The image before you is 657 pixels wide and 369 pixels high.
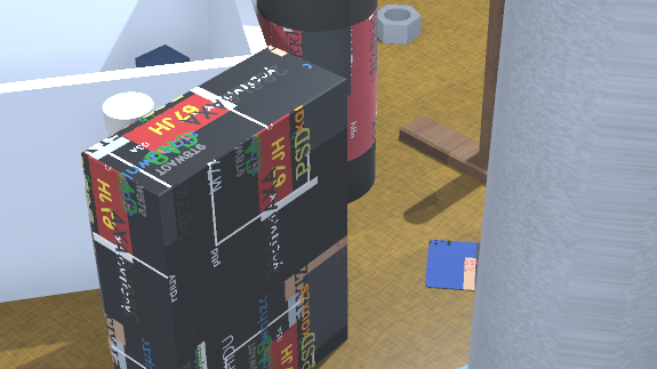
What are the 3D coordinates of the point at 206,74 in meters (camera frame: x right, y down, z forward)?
(-0.079, -0.071, 0.820)

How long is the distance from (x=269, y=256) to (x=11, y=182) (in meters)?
0.201

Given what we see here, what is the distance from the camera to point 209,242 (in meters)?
0.695

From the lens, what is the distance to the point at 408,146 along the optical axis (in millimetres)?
1043

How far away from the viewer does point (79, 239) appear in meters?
0.875

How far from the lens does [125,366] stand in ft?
2.499

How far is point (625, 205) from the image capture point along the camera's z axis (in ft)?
1.231

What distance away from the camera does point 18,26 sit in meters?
1.089

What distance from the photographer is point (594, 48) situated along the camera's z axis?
343 mm

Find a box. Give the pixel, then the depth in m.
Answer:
[223, 247], 0.706 m

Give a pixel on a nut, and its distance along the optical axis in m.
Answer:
(398, 24), 1.167 m

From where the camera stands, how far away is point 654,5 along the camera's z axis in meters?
0.329

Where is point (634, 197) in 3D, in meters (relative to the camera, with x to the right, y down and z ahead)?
(0.090, 0.004, 0.373)
